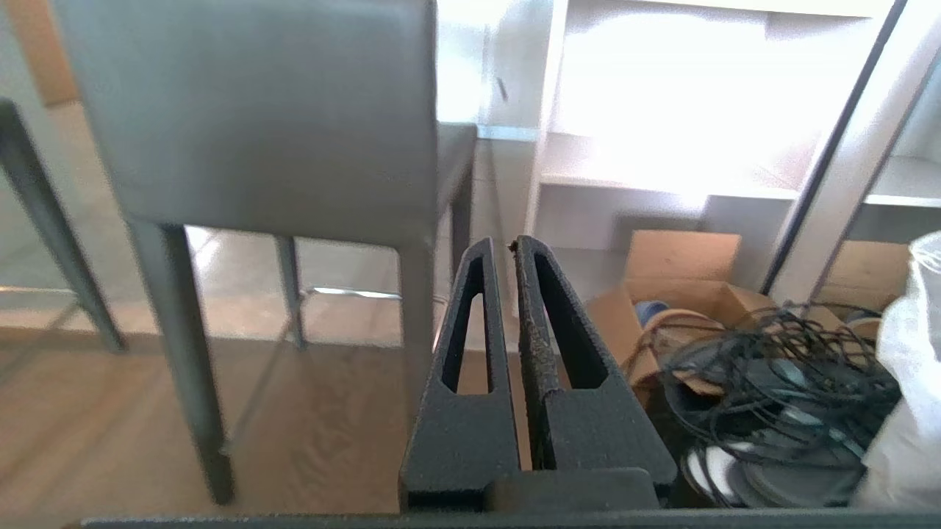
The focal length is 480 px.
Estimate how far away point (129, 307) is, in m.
1.197
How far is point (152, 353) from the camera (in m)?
1.066
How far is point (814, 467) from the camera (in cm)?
54.2
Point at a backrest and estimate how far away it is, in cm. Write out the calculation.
Position in the image: (259, 98)
Endpoints: (89, 119), (434, 119)
Apparent size = 434 − 89 = 345 px
True size ≈ 33.5 cm
Depth = focal length × true size / apparent size = 480 × 33.5 / 345 = 46.6 cm
